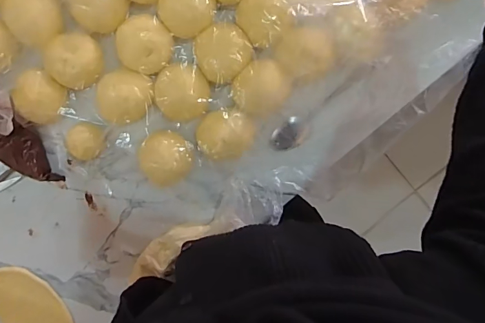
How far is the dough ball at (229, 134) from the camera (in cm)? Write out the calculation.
Opposite edges: (195, 134), (255, 134)
Real size ≈ 7.7 cm
Size in the image = 255 - 195 = 60 px
Focal length ≈ 390 px
Distance = focal length * real size / size in the image = 390 * 7.7 / 60 = 50.0 cm
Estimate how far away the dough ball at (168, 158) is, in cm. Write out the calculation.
Opposite edges: (165, 130), (165, 186)
Real size ≈ 7.4 cm
Size in the image = 186 - 130 = 56 px
Distance = focal length * real size / size in the image = 390 * 7.4 / 56 = 51.5 cm
